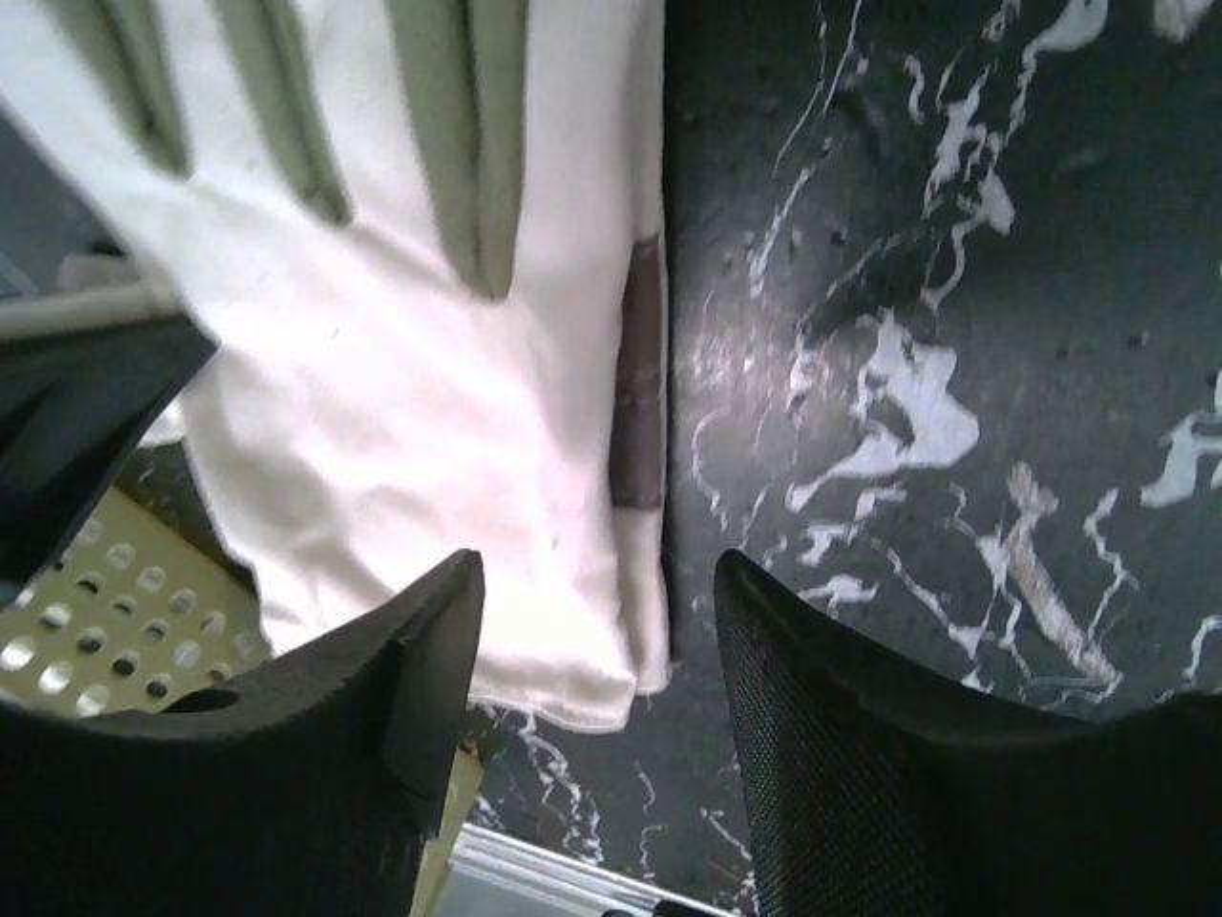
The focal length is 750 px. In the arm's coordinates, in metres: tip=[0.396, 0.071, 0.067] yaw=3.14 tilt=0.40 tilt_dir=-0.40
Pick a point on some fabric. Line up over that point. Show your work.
Fabric: pixel (388, 415)
Spot straight below the gripper: (666, 441)
Error right in the picture ≈ -0.067 m
Error up in the picture ≈ -0.001 m
Picture right, in the arm's axes = (cos(yaw), sin(yaw)) = (cos(3.14), sin(3.14)) = (-1.000, 0.002)
Picture up, in the arm's axes = (-sin(yaw), cos(yaw)) = (-0.002, -1.000)
Move = error right × picture right + error up × picture up = -0.067 × (-1.000, 0.002) + (-0.001) × (-0.002, -1.000) = (0.067, 0.001) m
Target = tip + move = (0.396, 0.071) + (0.067, 0.001) = (0.463, 0.072) m
Length of the move = √(0.067² + 0.001²) = 0.067 m
Already lined up (within 0.02 m)? 0.067 ≥ 0.02, so no
